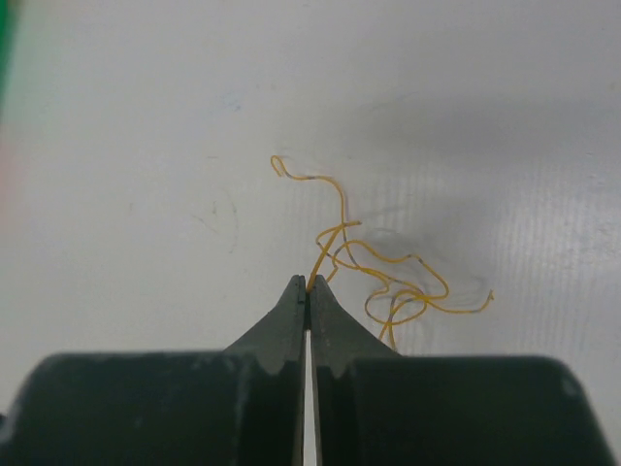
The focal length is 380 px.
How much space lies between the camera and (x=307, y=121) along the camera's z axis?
22.3cm

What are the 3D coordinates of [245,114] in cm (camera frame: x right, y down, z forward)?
(-4.2, -7.8, 23.8)

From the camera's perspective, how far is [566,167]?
0.177 m

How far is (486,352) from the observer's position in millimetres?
198

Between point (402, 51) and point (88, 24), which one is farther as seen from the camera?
point (88, 24)

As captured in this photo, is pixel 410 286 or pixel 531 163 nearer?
pixel 531 163

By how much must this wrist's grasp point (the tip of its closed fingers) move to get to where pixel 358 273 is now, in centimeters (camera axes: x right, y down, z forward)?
(2.9, 0.3, 7.1)

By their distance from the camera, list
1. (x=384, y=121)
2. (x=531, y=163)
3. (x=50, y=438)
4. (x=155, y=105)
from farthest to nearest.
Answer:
(x=155, y=105) → (x=384, y=121) → (x=531, y=163) → (x=50, y=438)

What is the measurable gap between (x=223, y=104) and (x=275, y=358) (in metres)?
0.208

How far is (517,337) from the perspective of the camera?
0.192m

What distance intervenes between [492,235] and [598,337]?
67 mm

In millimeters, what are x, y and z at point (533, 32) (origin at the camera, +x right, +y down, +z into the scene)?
(104, -97, 176)

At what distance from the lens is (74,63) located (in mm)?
290

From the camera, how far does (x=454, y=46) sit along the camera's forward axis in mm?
189

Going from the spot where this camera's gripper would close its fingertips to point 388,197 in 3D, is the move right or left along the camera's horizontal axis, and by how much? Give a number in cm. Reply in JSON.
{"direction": "right", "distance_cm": 4.4}

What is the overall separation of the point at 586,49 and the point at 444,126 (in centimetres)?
6.7

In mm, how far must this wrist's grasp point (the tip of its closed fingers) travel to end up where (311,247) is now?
81

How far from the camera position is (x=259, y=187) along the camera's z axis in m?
0.239

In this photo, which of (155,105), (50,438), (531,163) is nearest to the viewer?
(50,438)

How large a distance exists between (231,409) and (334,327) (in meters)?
0.062

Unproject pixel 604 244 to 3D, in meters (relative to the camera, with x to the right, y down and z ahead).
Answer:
(0.136, 0.003, 0.174)

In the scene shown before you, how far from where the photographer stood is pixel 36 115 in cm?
31.2

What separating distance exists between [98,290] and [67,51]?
0.188 m

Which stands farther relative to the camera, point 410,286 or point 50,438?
point 410,286

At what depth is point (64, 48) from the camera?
0.292 meters

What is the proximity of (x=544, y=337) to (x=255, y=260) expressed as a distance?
167 millimetres

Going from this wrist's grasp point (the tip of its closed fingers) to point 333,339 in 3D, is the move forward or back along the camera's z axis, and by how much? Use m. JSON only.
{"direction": "back", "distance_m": 0.065}
